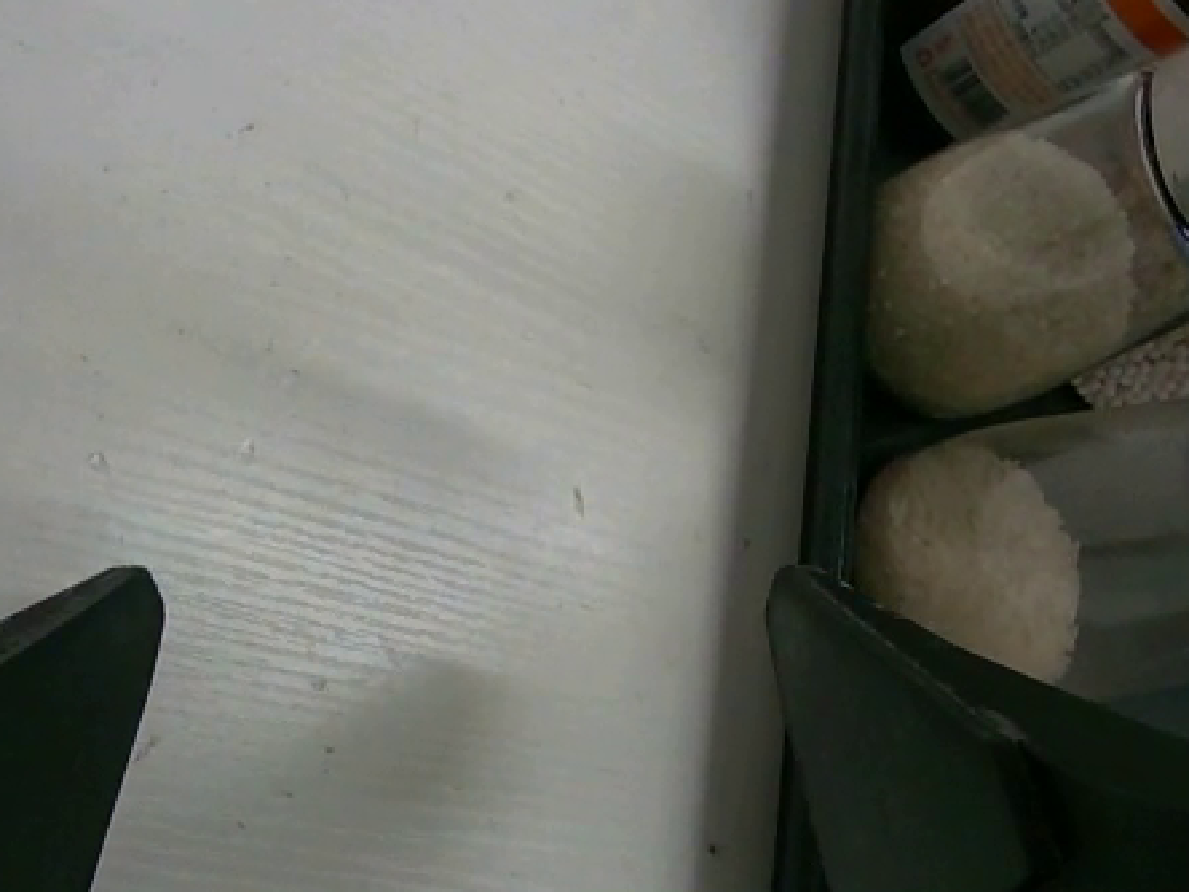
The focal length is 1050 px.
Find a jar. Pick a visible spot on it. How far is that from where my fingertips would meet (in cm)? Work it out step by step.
Where the fingertips would meet: at (458, 592), depth ≈ 14.9 cm
Jar: at (1150, 547), depth ≈ 18.5 cm
Ahead = object depth − fingertip depth = 18.5 − 14.9 = 3.6 cm
Right of the fingertips ≈ 12.2 cm
Down from the fingertips ≈ -0.4 cm
Distance = √(ahead² + right² + down²) = √(3.6² + 12.2² + (-0.4)²) = 12.7 cm
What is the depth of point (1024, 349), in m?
0.228
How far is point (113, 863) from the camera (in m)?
0.152
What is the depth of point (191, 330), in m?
0.176
